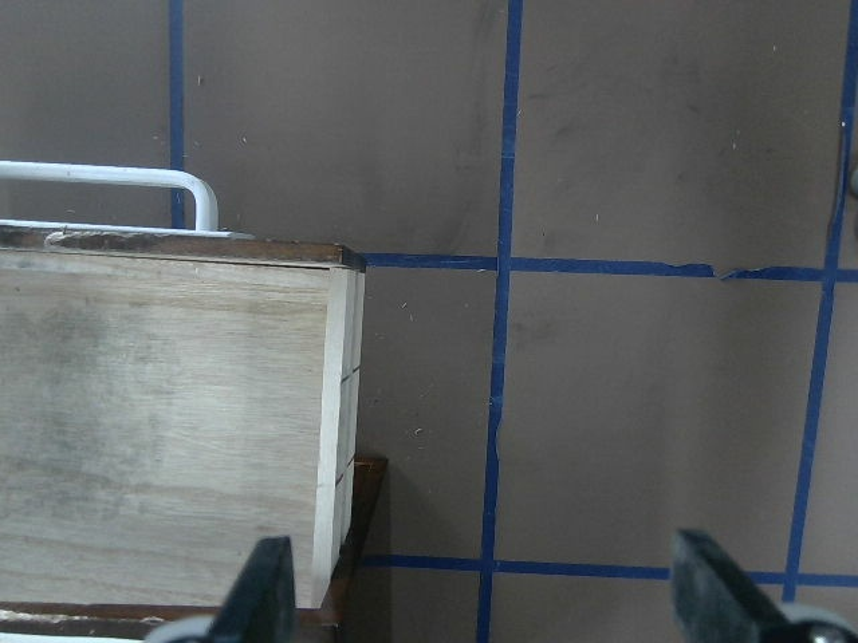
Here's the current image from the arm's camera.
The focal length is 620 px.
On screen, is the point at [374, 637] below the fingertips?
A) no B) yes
B
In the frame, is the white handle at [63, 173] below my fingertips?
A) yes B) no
B
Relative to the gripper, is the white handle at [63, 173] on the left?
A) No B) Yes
B
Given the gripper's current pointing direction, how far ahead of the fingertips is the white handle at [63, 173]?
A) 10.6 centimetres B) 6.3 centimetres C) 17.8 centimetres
C
